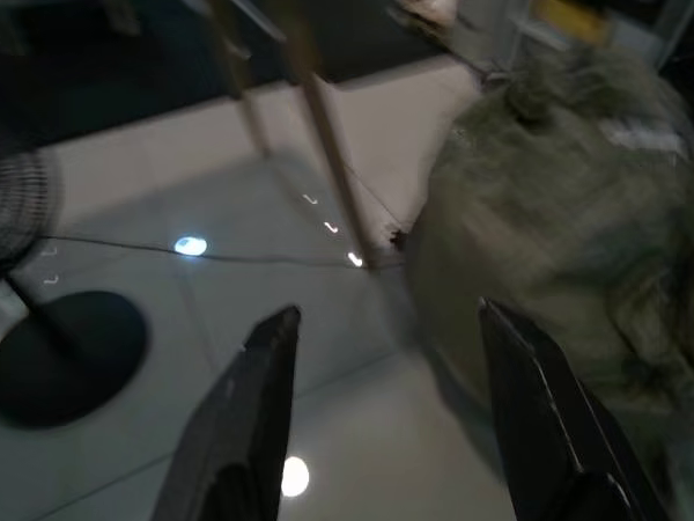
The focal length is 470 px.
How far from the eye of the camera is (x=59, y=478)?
0.829m

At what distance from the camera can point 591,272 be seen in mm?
534

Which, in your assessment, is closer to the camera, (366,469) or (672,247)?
(672,247)

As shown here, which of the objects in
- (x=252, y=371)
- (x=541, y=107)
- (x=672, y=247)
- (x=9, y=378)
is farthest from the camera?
(x=9, y=378)

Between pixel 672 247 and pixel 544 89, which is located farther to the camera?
pixel 544 89

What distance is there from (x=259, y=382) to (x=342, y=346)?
90.7 cm

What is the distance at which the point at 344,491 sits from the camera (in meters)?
0.799

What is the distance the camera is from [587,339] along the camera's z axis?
52.2 centimetres

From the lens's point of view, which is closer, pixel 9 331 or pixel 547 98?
pixel 547 98

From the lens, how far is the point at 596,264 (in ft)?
1.744

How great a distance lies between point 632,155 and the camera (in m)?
0.555

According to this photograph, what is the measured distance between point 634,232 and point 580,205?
0.065m

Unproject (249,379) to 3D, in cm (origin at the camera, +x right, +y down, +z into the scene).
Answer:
(-1.7, 2.0, 8.1)

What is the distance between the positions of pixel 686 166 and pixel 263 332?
610mm

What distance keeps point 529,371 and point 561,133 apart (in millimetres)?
619

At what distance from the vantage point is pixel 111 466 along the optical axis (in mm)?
837

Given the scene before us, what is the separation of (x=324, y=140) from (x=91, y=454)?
70.3cm

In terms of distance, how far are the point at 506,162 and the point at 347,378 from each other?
509mm

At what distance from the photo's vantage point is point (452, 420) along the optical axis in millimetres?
862

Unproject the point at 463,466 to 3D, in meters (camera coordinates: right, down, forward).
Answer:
(0.199, 0.353, 0.816)

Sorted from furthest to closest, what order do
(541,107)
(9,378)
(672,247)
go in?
(9,378), (541,107), (672,247)

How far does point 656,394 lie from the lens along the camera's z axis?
20.39 inches

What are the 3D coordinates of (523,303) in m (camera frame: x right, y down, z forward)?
(0.214, 0.053, 0.576)
